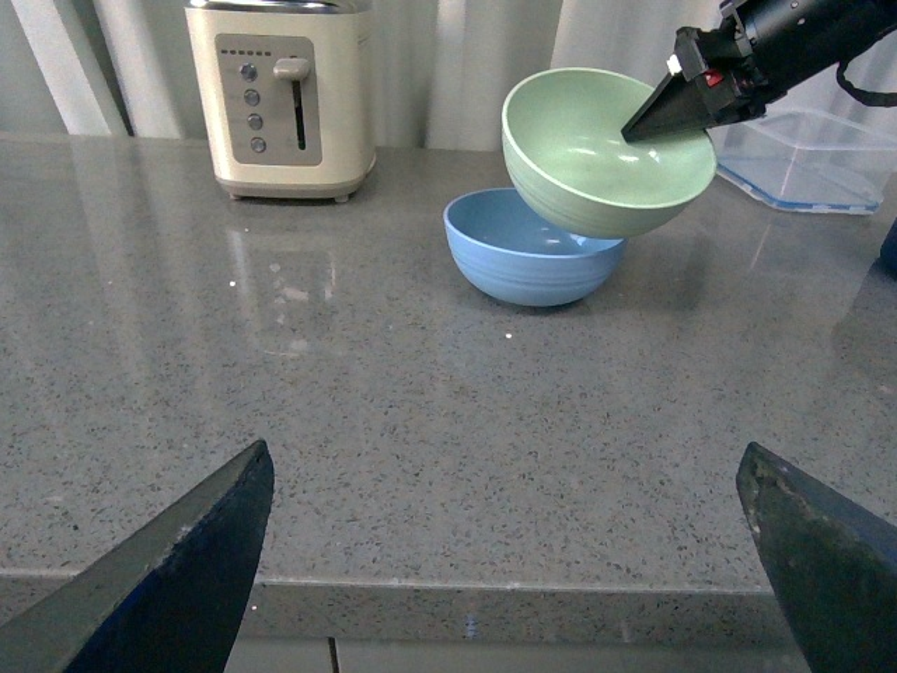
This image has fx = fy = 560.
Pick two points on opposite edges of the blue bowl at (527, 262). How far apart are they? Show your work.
Actual span ≈ 12.1 cm
Edges: (443, 216), (598, 285)
Span in pixels = √((598 - 443)² + (285 - 216)²) = 170 px
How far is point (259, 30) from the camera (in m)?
0.473
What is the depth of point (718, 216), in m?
0.609
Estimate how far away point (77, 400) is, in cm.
30.4
